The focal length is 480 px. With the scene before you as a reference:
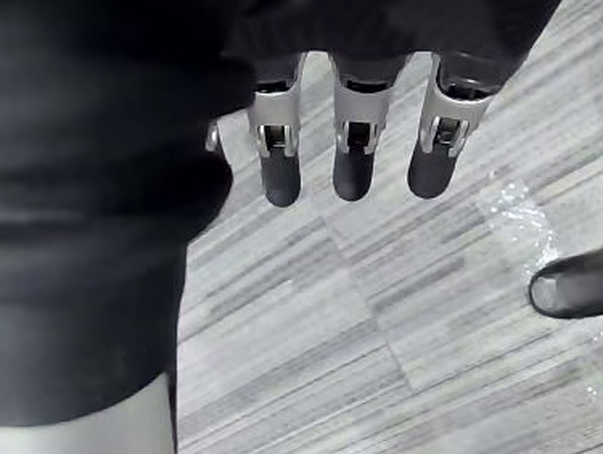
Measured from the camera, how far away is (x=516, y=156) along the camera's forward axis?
0.543m

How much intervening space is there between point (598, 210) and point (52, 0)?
572 mm

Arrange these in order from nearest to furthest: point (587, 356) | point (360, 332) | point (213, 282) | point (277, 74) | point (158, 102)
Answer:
point (158, 102)
point (277, 74)
point (587, 356)
point (360, 332)
point (213, 282)

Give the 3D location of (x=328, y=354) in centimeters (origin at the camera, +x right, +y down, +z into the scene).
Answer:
(3.6, 16.9, 63.4)

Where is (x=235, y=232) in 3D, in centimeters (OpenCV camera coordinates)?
(-9.3, 0.9, 70.6)

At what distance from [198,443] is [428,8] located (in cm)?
74.4

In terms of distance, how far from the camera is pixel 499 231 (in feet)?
1.798

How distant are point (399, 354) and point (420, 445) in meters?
0.110

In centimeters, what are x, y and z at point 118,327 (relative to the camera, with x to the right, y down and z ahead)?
(-2.3, 1.3, 6.3)

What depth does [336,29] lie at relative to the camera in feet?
0.269

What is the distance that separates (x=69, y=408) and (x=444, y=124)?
11.7 centimetres

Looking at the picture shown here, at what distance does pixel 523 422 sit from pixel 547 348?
0.089 metres

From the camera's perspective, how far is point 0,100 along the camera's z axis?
0.153 ft

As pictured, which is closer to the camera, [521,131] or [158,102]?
[158,102]

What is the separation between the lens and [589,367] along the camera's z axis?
0.500 m

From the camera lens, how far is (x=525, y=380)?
1.735ft

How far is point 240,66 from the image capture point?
0.063 m

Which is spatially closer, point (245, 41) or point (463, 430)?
point (245, 41)

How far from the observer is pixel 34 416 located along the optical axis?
0.062 metres

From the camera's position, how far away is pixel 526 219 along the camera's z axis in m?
0.536

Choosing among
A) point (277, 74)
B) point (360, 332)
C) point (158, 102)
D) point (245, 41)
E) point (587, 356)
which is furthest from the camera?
point (360, 332)

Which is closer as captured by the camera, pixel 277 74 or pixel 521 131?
pixel 277 74
